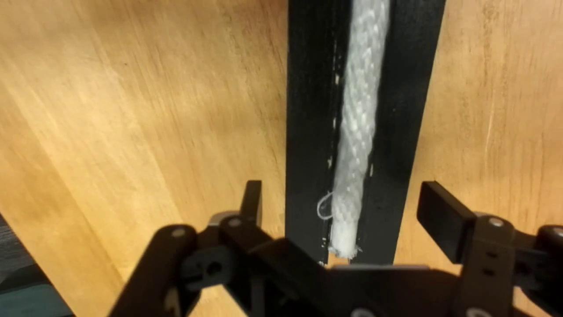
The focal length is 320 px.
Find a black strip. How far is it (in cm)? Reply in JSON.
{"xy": [417, 14], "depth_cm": 13.8}
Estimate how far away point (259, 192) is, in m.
0.145
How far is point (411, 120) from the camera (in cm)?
15.6
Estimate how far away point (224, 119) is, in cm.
22.1
